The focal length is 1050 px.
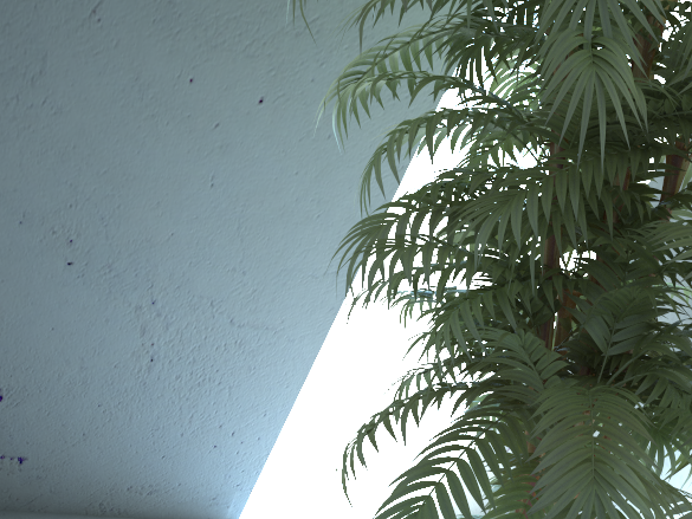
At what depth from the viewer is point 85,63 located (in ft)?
7.39

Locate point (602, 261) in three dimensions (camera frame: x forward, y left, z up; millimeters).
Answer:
(1586, -394, -4)

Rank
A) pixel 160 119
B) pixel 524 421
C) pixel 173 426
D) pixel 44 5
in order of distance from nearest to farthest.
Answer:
1. pixel 524 421
2. pixel 44 5
3. pixel 160 119
4. pixel 173 426

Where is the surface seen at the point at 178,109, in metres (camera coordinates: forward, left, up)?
(2.36, 0.37, 0.33)

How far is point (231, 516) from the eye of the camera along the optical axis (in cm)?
337

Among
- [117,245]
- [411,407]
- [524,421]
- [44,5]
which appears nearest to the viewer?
[524,421]

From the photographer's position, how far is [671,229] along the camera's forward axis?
4.10 ft

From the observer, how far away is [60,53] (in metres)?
2.23

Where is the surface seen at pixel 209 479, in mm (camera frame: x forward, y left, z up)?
(3234, 412, -670)

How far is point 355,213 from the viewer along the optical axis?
2.64 meters

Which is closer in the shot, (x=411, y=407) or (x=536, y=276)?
(x=536, y=276)

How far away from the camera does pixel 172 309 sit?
9.02 ft

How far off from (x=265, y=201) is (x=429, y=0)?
4.23 feet

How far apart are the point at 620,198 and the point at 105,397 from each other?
5.92 ft

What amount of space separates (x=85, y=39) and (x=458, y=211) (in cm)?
108

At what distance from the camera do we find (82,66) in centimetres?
226

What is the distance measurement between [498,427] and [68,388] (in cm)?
168

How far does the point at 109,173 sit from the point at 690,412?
1509 millimetres

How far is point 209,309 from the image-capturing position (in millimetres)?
2774

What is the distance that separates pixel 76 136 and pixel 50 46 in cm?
23

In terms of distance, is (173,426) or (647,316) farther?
(173,426)

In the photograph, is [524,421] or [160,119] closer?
[524,421]

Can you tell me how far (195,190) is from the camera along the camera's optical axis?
2.52m
